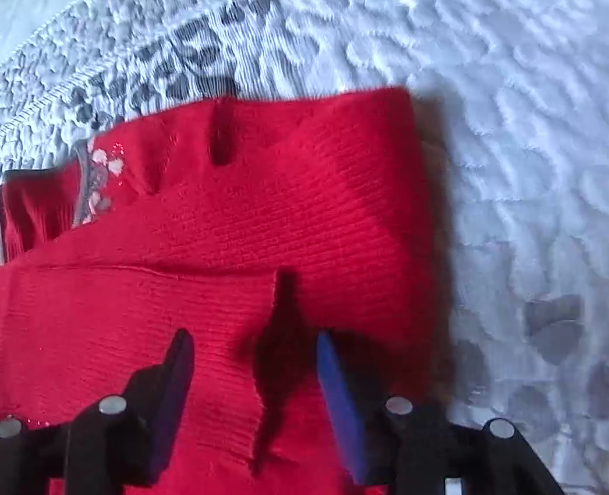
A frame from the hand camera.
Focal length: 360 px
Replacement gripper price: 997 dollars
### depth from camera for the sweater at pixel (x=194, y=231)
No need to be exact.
15cm.

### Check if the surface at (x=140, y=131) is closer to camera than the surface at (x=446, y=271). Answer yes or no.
No.

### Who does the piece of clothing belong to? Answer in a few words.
Can't tell from the photo

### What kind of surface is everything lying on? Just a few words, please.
A pale quilted bedspread

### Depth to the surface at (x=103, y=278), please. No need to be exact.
17cm.

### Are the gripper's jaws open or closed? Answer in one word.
Open

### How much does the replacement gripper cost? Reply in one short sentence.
The replacement gripper costs 997 dollars.

